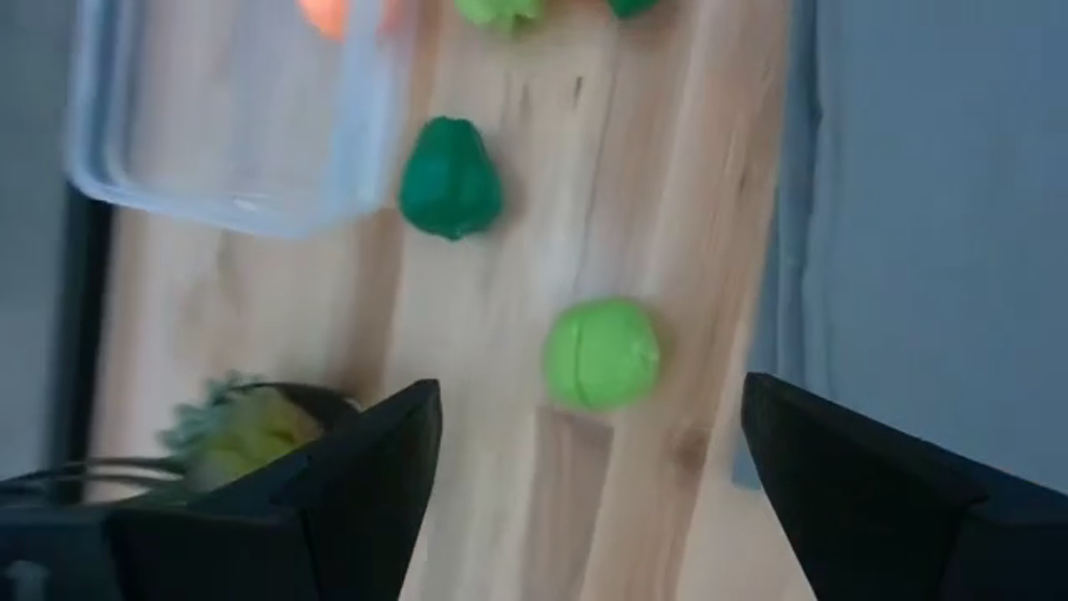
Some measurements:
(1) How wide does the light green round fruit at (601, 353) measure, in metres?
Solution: 0.05 metres
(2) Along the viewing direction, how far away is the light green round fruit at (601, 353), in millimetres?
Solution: 222 millimetres
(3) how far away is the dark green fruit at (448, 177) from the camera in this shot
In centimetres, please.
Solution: 24 centimetres
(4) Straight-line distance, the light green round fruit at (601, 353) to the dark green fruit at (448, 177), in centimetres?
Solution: 10 centimetres
